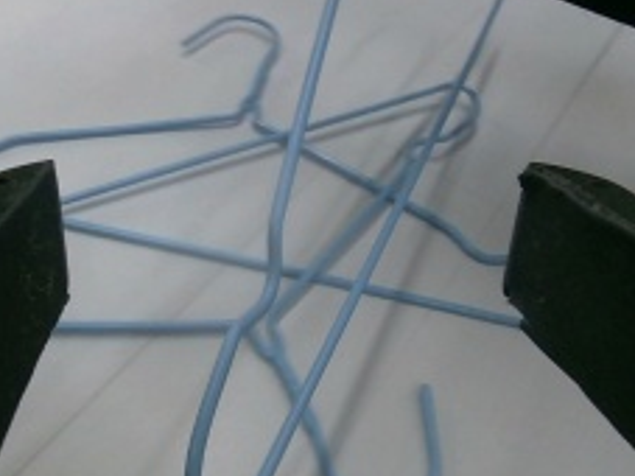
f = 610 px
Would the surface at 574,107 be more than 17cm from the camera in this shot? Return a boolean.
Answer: true
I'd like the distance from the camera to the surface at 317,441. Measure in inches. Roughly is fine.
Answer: 10
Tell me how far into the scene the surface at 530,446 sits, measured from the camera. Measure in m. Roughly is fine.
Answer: 0.27
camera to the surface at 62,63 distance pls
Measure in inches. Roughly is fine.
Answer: 14
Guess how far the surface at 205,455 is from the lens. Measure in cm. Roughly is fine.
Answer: 24
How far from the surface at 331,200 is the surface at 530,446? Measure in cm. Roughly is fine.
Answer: 15
